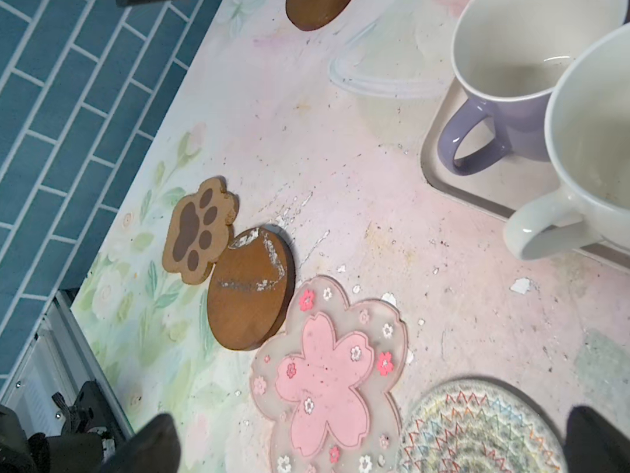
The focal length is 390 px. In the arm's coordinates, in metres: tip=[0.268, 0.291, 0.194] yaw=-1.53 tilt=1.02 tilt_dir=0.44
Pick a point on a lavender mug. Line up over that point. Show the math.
Lavender mug: at (553, 2)
Where the gripper would land: (526, 410)
Offset right in the picture ≈ 0.064 m
Offset up in the picture ≈ 0.207 m
Picture right, in the arm's axes = (cos(yaw), sin(yaw)) = (cos(-1.53), sin(-1.53)) = (0.041, -0.999)
Picture up, in the arm's axes = (-sin(yaw), cos(yaw)) = (0.999, 0.041)
Move = offset right × picture right + offset up × picture up = 0.064 × (0.041, -0.999) + 0.207 × (0.999, 0.041) = (0.209, -0.055) m
New position = tip + move = (0.268, 0.291) + (0.209, -0.055) = (0.477, 0.236) m
Length of the move = √(0.209² + (-0.055)²) = 0.216 m
Lined up already (within 0.02 m)? 0.216 ≥ 0.02, so no
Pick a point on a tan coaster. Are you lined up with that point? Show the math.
Tan coaster: at (254, 270)
Where the gripper would land: (526, 410)
Offset right in the picture ≈ -0.231 m
Offset up in the picture ≈ 0.112 m
Picture right, in the arm's axes = (cos(yaw), sin(yaw)) = (cos(-1.53), sin(-1.53)) = (0.041, -0.999)
Picture up, in the arm's axes = (-sin(yaw), cos(yaw)) = (0.999, 0.041)
Move = offset right × picture right + offset up × picture up = -0.231 × (0.041, -0.999) + 0.112 × (0.999, 0.041) = (0.102, 0.235) m
New position = tip + move = (0.268, 0.291) + (0.102, 0.235) = (0.370, 0.526) m
Length of the move = √(0.102² + 0.235²) = 0.256 m
Lined up (within 0.02 m)? 0.256 ≥ 0.02, so no
